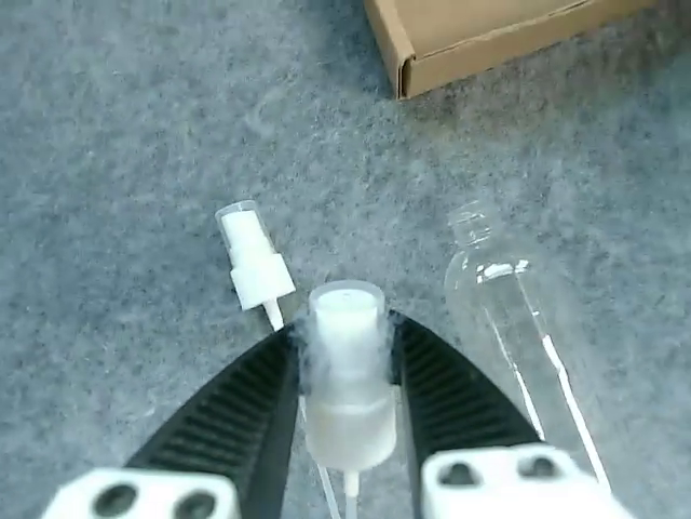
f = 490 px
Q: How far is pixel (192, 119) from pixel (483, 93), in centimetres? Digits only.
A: 12.3
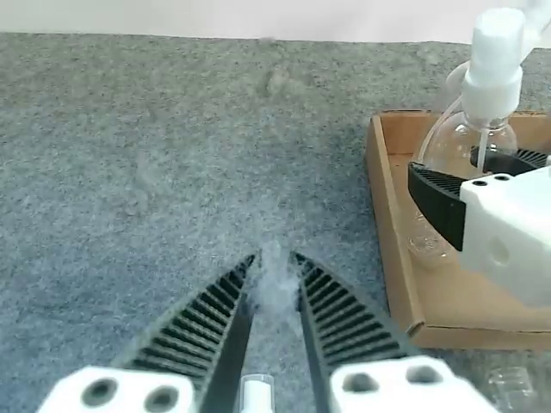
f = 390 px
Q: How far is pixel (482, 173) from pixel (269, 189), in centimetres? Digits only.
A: 14.0
